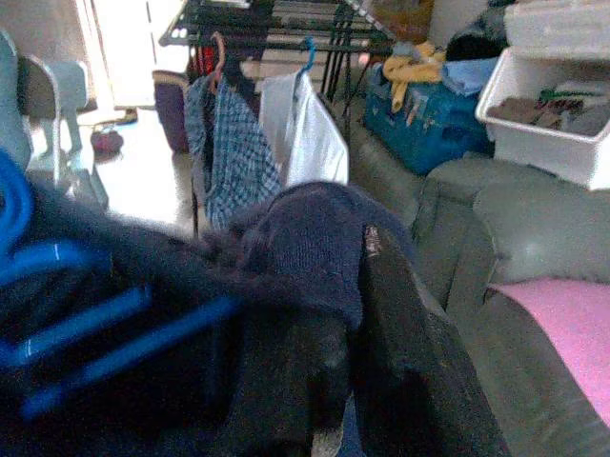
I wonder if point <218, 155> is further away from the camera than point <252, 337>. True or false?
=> True
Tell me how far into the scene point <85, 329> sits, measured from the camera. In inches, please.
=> 4.1
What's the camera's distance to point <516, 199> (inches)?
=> 31.9
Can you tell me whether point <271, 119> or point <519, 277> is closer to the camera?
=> point <519, 277>
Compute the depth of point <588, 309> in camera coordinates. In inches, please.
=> 27.0
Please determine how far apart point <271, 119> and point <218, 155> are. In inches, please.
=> 6.3
